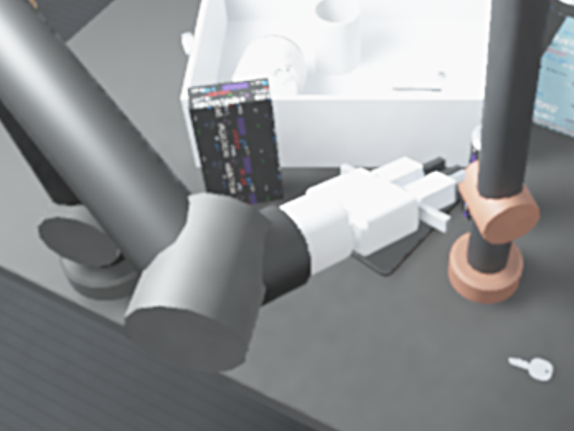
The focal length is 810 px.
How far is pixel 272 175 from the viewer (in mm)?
970

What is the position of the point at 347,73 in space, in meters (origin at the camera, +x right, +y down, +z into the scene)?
(0.085, -0.201, 1.137)

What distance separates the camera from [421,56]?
1.151 m

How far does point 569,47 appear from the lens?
1.132 meters

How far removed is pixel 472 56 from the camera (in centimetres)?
114.4

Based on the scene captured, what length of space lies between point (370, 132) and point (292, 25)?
1.020 ft

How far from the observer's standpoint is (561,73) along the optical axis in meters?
1.099

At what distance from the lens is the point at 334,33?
1077mm

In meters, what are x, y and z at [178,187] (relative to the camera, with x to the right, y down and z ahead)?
(-0.077, -0.020, 0.588)

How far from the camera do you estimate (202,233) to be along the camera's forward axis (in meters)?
0.559

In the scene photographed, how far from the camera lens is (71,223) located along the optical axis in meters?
0.839

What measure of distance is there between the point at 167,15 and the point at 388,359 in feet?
2.192

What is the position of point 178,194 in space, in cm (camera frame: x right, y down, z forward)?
(-7.6, -1.6, 58.2)

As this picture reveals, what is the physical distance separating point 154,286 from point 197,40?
55.1cm

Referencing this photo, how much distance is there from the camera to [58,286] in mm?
954
